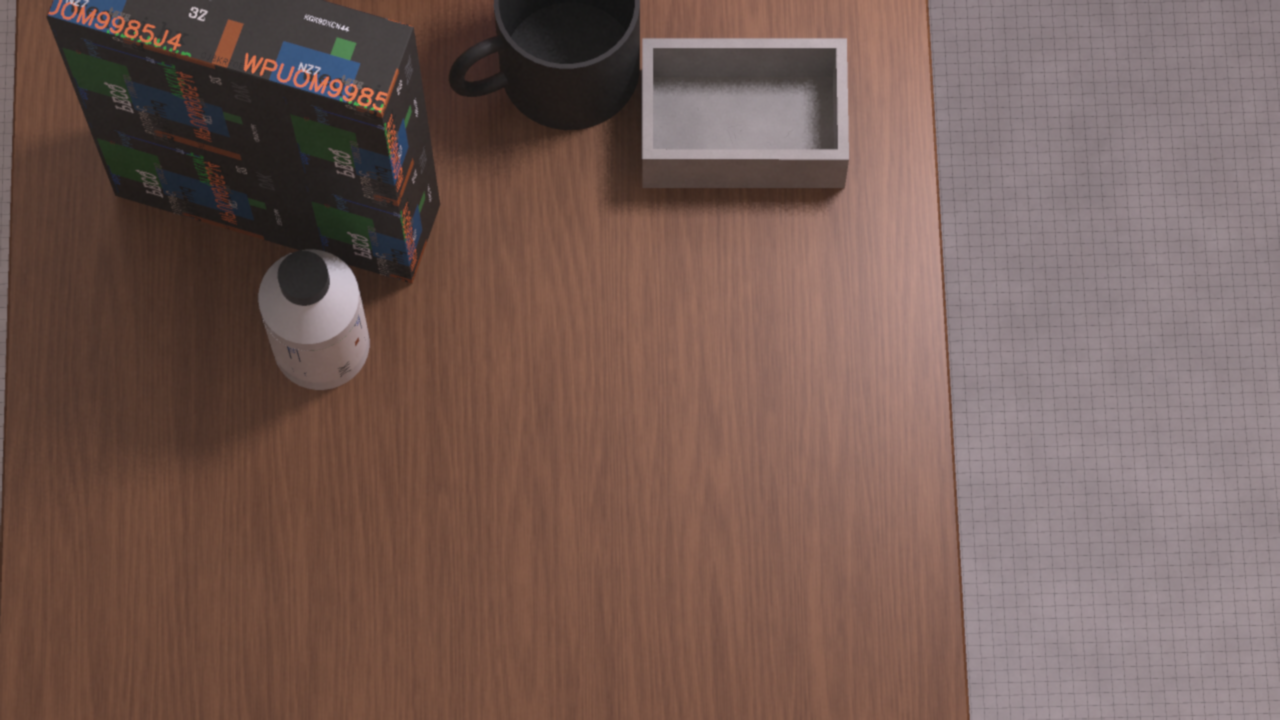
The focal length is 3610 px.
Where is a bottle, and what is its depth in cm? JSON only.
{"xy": [314, 319], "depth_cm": 214.4}
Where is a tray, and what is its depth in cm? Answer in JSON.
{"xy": [744, 113], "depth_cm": 229.3}
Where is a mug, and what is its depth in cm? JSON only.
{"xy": [559, 59], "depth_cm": 230.4}
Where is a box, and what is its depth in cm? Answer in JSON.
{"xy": [261, 119], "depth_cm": 206.4}
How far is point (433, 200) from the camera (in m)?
2.246
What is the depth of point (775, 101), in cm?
229.5
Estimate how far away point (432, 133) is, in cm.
229.2
